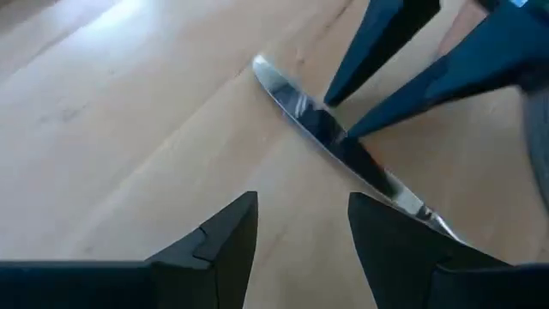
What three-part shift, in the hand's frame, reaches the knife near (305, 112)? No need to be exact. Reply in plain English.
Move the gripper 6 mm to the right, 26 mm up and 59 mm forward.
